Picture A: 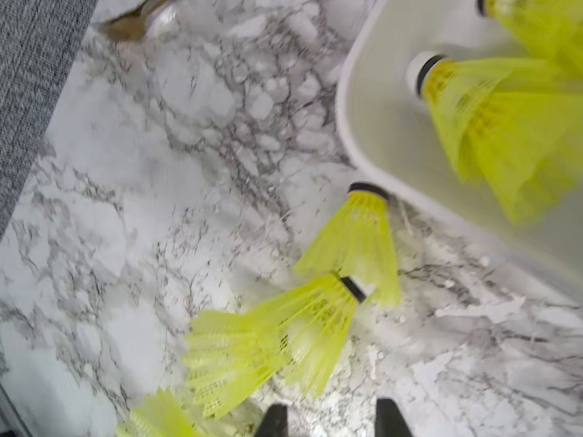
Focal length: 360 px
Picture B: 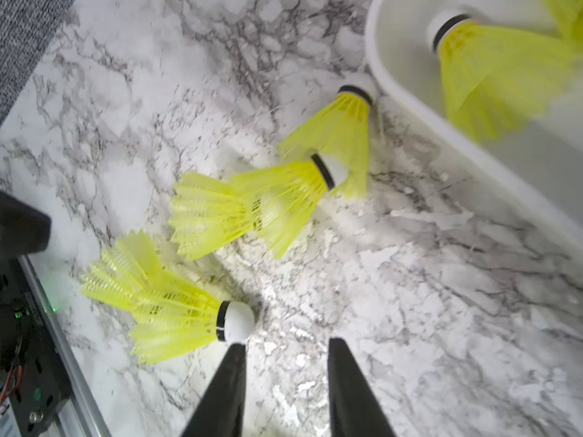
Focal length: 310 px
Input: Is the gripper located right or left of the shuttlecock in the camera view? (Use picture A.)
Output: left
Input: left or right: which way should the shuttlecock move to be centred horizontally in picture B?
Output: right
